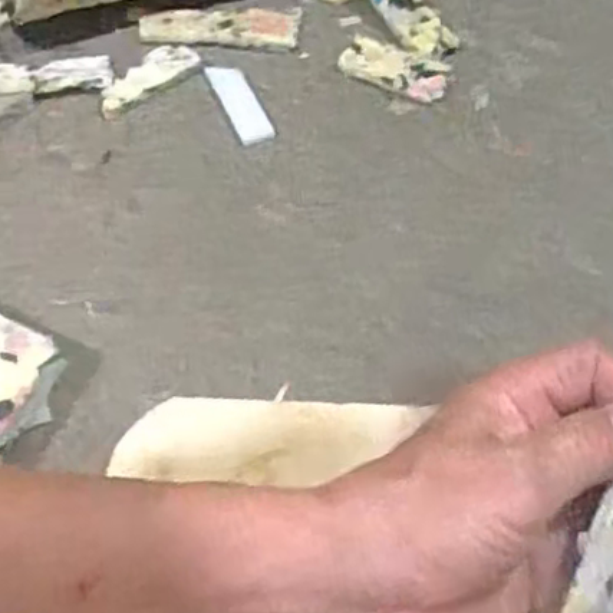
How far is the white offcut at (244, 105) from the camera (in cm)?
77.8
